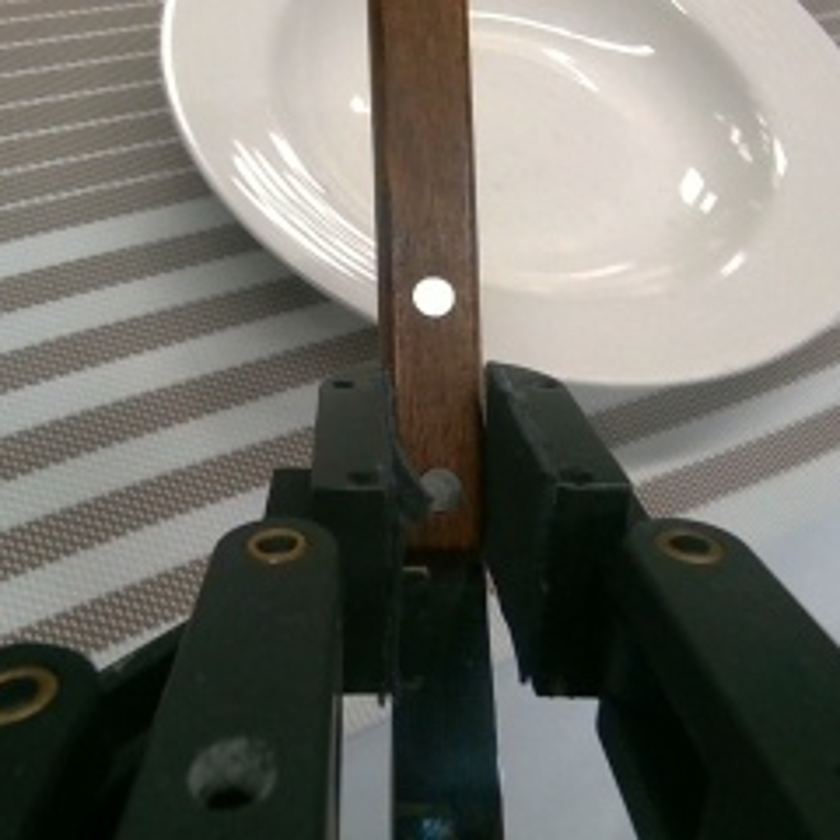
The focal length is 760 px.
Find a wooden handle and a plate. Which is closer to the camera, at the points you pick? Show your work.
Wooden handle: at (418, 288), depth ≈ 10.6 cm
Plate: at (684, 169), depth ≈ 24.2 cm
Comparison: 10.6 < 24.2
Closer: wooden handle
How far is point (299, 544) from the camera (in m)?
0.07
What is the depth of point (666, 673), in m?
0.06
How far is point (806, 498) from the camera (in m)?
0.21
